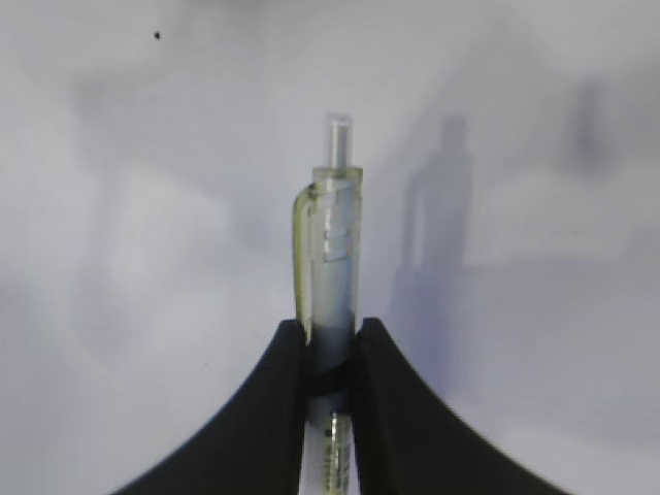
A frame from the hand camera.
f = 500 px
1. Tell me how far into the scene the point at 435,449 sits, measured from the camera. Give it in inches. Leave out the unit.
2.7
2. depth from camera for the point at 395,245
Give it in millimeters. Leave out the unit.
157
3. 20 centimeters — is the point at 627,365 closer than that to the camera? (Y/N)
Y
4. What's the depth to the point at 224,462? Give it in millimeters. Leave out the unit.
66
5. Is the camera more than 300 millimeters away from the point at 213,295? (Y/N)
N
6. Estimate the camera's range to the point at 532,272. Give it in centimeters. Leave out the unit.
15.7
